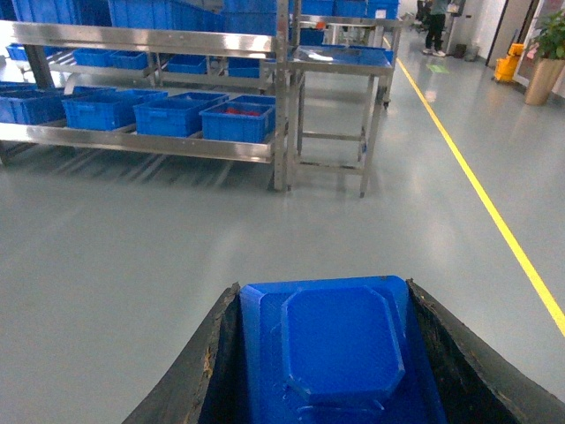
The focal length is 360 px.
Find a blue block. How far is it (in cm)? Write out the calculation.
Location: (336, 351)
Edges: (244, 350), (425, 350)
Apparent size = 425 − 244 = 181 px
True size ≈ 4.0 cm
Distance = focal length × true size / apparent size = 360 × 4.0 / 181 = 8.0 cm
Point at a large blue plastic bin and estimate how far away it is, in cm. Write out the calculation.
Location: (221, 125)
Edges: (202, 119), (268, 124)
Apparent size = √((268 − 202)² + (124 − 119)²) = 66 px
True size ≈ 35.7 cm
Distance = focal length × true size / apparent size = 360 × 35.7 / 66 = 194.7 cm
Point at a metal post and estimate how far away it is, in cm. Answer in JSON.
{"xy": [44, 81], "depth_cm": 265.3}
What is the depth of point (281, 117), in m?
2.001
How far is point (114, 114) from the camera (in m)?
2.070
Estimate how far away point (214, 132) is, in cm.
198.0
